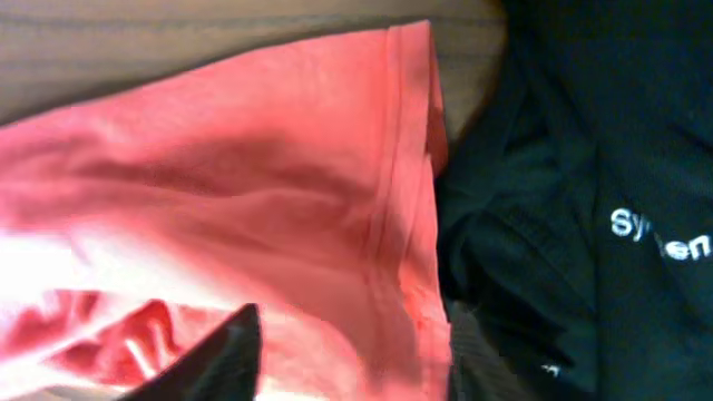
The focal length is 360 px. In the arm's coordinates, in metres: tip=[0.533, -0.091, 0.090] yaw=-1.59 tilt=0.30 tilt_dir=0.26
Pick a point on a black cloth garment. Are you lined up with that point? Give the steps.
Black cloth garment: at (575, 188)
Spot straight below the gripper: (368, 248)
Offset right in the picture ≈ 0.092 m
Offset up in the picture ≈ 0.031 m
Picture right, in the arm's axes = (cos(yaw), sin(yaw)) = (cos(-1.59), sin(-1.59)) = (-0.019, -1.000)
Picture up, in the arm's axes = (-sin(yaw), cos(yaw)) = (1.000, -0.019)
Move = offset right · picture right + offset up · picture up = 0.092 · (-0.019, -1.000) + 0.031 · (1.000, -0.019) = (0.029, -0.093) m
New position = tip + move = (0.533, -0.091) + (0.029, -0.093) = (0.562, -0.184) m
Length of the move = √(0.029² + (-0.093)²) = 0.097 m
Lined up (within 0.02 m)? 0.097 ≥ 0.02, so no
